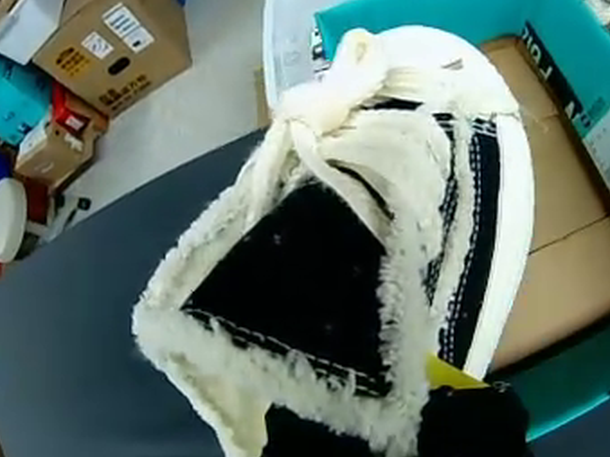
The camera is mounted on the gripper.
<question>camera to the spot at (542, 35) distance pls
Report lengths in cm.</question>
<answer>28.9 cm</answer>
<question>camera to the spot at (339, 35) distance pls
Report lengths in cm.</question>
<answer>28.5 cm</answer>
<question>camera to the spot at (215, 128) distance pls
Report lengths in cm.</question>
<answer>140.9 cm</answer>
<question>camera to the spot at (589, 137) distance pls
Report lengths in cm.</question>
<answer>27.8 cm</answer>
